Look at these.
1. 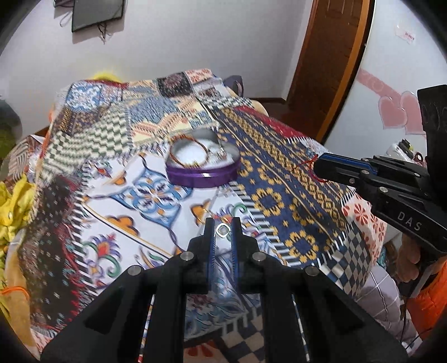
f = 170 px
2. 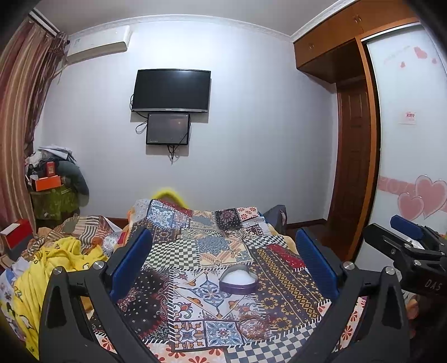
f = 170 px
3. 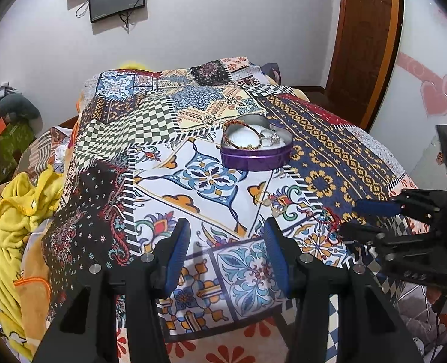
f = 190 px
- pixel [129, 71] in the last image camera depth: 0.555 m
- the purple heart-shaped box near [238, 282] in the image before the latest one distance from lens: 0.381 m
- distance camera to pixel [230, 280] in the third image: 0.136 m
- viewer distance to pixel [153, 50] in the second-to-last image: 1.297 m
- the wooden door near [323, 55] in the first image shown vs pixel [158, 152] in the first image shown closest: pixel [158, 152] in the first image shown
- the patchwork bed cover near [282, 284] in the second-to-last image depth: 0.379 m
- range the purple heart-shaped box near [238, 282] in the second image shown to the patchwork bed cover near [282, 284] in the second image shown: 0.121 m
